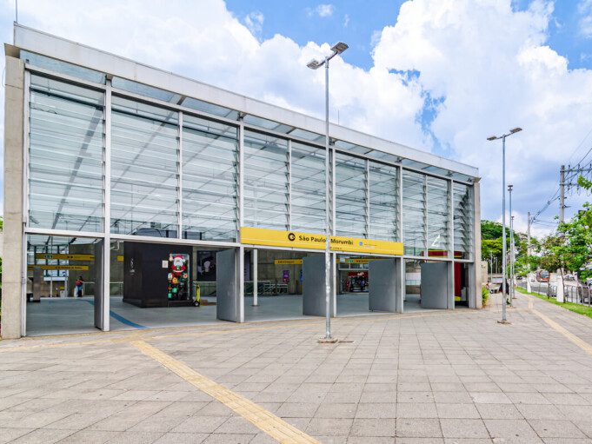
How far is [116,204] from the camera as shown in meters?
14.2

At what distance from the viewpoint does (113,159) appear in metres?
14.3

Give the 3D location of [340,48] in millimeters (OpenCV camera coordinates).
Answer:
(1190, -4662, 12596)

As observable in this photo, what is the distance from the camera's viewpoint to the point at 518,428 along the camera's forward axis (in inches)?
205

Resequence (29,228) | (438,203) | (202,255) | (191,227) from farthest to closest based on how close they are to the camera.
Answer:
(202,255) > (438,203) > (191,227) > (29,228)

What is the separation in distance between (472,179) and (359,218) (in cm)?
1042

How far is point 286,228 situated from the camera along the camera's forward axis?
18252 millimetres

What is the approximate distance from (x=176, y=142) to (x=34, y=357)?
8.09 metres

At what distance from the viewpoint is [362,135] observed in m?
21.0

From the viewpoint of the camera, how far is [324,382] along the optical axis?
7.51 metres

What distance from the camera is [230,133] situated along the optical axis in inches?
666

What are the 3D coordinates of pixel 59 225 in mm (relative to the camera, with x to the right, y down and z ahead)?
(-6499, 95, 12953)

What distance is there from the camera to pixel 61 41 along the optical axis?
12.8 m

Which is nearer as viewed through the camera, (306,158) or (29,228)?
(29,228)

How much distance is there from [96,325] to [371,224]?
12407 mm

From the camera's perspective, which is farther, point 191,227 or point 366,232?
point 366,232

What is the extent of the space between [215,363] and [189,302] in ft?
56.3

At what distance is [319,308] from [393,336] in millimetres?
6886

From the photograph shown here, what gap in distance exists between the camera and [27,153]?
12455 mm

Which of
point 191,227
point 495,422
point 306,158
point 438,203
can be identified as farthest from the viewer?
point 438,203

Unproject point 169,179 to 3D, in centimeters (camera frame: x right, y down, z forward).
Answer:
(-412, -138, 1527)

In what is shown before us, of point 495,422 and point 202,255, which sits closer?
point 495,422

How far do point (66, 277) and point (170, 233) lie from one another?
27.1 metres
